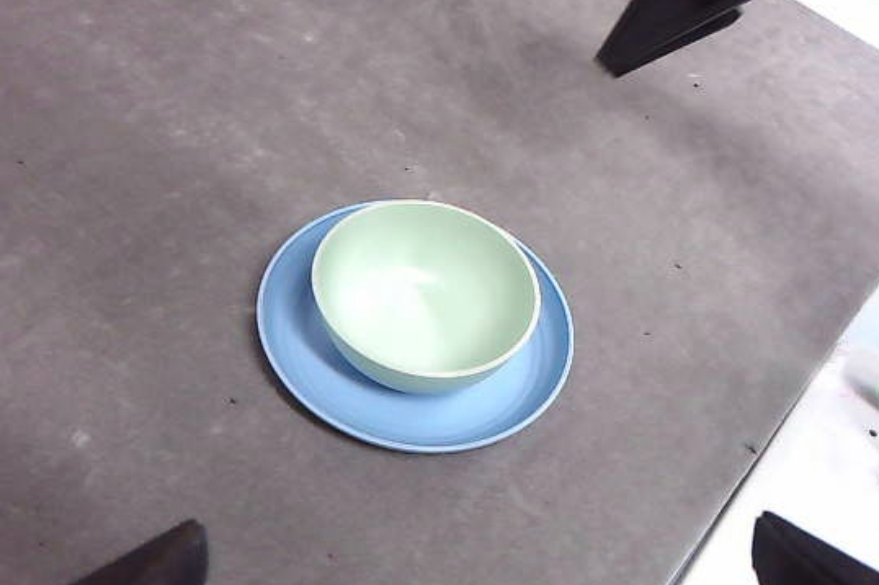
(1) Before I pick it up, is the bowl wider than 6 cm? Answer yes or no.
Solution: yes
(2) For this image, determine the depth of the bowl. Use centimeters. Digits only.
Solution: 50.5
